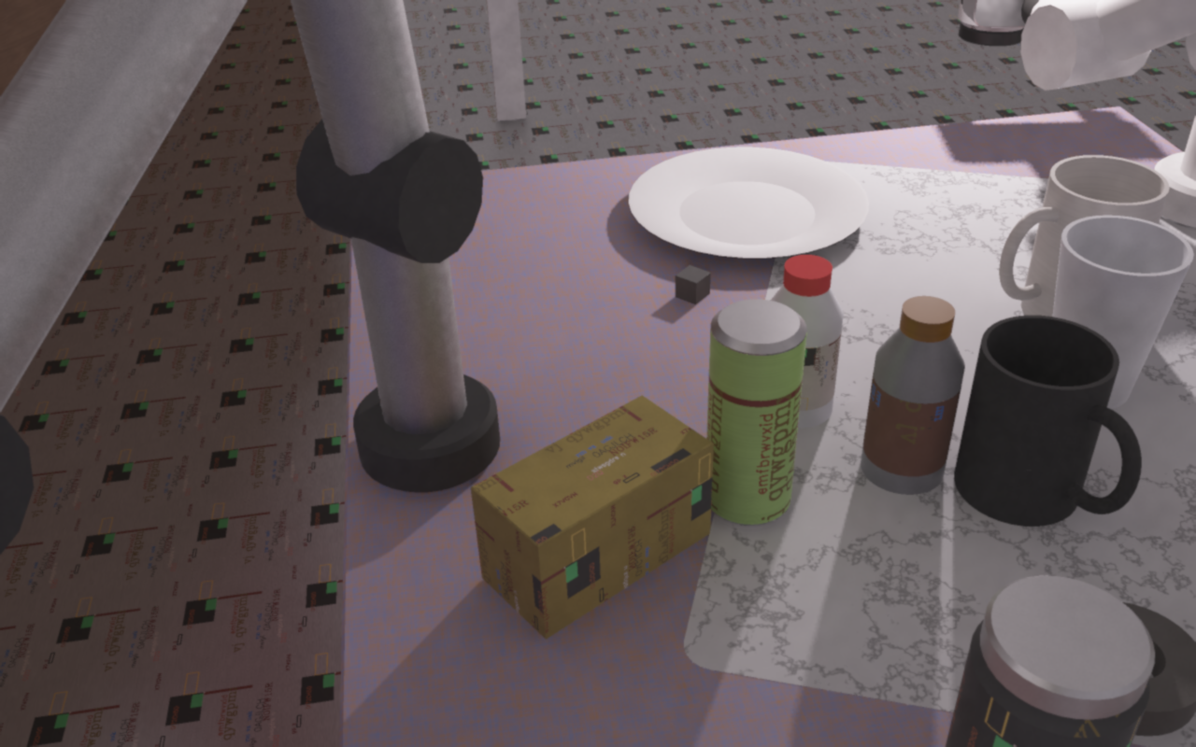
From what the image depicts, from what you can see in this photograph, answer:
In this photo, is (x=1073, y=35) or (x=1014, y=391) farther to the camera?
(x=1073, y=35)

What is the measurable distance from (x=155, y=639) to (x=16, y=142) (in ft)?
5.34

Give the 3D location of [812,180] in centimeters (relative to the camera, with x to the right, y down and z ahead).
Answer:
(19.6, -17.6, 103.1)

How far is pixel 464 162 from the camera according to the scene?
24.63 inches

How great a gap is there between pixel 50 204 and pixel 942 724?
466mm

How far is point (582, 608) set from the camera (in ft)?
2.05

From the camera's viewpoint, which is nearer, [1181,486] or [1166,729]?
[1166,729]

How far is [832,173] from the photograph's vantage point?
1030mm

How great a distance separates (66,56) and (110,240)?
9.105ft

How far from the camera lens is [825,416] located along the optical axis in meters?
0.76

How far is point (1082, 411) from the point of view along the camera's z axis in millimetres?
627

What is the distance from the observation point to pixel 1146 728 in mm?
553

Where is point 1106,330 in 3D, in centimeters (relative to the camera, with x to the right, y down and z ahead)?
(32.5, -2.8, 72.1)

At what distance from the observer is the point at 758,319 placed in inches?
24.59

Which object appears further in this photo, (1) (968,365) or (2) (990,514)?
(1) (968,365)

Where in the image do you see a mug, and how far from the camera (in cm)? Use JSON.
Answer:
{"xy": [1041, 425], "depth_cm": 63.3}

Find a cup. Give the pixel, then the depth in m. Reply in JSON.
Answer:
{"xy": [1119, 293], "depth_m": 0.701}

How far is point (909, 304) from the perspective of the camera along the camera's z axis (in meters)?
0.66

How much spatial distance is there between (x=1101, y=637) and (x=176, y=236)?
288.9 cm
